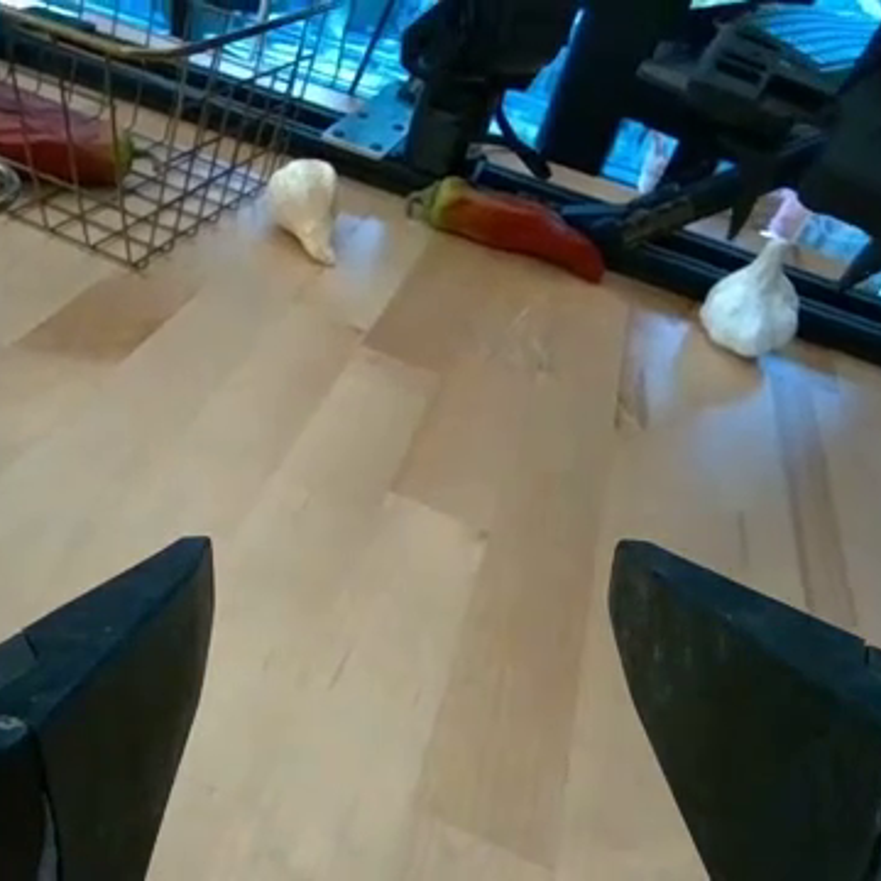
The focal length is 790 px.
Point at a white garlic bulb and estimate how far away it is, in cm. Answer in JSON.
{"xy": [302, 192], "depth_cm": 49.2}
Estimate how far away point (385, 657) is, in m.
0.29
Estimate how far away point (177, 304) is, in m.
0.43
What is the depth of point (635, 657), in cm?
9.9
